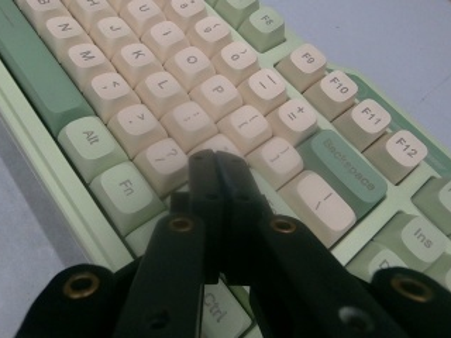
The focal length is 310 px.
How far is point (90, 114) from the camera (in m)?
0.119
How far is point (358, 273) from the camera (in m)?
0.107
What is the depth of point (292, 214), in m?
0.110
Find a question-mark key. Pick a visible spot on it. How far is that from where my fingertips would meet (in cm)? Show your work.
Where the fingertips would meet: at (212, 186), depth ≈ 11.2 cm
Question-mark key: at (162, 161), depth ≈ 11.0 cm
Ahead = object depth − fingertip depth = 11.0 − 11.2 = -0.2 cm
Right of the fingertips ≈ -1.8 cm
Down from the fingertips ≈ -0.9 cm
Total distance = √(ahead² + right² + down²) = √((-0.2)² + (-1.8)² + (-0.9)²) = 2.0 cm
